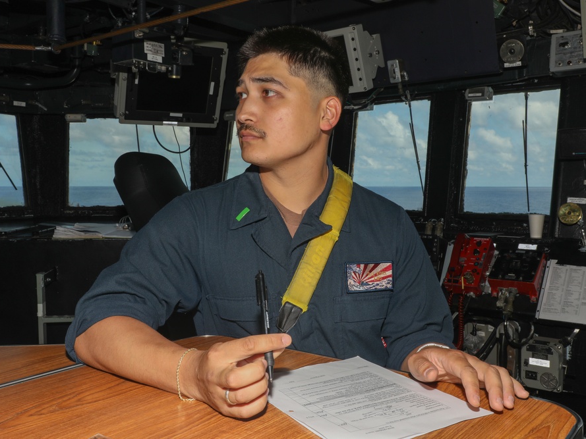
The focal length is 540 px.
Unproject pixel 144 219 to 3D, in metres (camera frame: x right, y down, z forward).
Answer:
(-0.82, 0.00, 3.00)

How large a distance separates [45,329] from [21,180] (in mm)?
2206

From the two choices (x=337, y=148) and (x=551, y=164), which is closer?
(x=551, y=164)

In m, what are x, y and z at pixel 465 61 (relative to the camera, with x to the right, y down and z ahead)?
(1.05, -0.97, 3.31)

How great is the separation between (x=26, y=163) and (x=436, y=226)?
3701 mm

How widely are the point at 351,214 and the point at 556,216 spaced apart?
221 cm

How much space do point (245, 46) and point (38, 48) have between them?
2.01 meters

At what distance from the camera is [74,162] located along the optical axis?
510 cm

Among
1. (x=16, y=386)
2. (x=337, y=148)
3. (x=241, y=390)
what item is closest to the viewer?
(x=241, y=390)

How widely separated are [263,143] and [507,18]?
242 cm

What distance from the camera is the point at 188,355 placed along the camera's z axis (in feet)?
3.03

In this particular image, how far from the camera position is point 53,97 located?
4.96 metres

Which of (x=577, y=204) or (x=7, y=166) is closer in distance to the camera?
(x=577, y=204)

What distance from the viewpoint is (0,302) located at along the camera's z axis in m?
3.26

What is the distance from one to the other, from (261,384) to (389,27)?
320 centimetres

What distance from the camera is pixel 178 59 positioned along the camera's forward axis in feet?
12.3

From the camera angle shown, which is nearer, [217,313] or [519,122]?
[217,313]

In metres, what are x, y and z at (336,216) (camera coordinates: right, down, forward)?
(0.12, -0.01, 1.47)

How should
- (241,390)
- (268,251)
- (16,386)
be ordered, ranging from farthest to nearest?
(268,251) > (16,386) > (241,390)

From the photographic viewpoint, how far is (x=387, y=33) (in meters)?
3.58

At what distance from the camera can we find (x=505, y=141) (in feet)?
11.7

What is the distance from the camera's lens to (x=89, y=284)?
3.33 m

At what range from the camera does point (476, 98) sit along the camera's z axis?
3.49 meters
